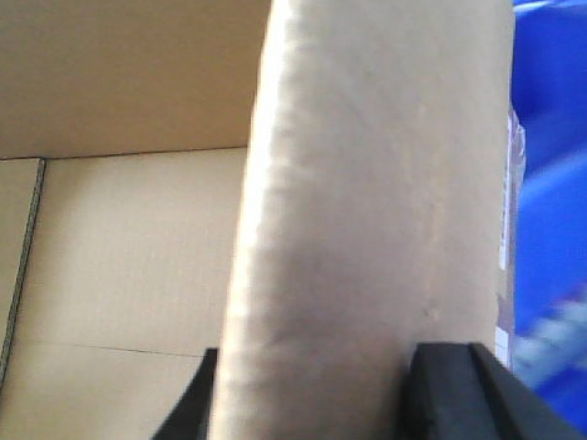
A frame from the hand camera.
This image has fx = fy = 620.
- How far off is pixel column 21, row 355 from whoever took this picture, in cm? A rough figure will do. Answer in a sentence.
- The z-distance from the camera to pixel column 21, row 355 is 40 cm.
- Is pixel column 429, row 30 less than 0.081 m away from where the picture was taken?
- no
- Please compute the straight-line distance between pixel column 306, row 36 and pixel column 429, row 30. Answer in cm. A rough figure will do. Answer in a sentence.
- Pixel column 429, row 30 lies at a distance from pixel column 306, row 36 of about 5 cm.
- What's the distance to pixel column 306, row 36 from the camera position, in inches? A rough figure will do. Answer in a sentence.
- Pixel column 306, row 36 sits 3 in from the camera.
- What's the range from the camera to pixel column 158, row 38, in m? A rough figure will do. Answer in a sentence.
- The camera sees pixel column 158, row 38 at a depth of 0.27 m.
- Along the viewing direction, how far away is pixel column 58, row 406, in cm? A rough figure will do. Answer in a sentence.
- The distance between the lens and pixel column 58, row 406 is 38 cm.
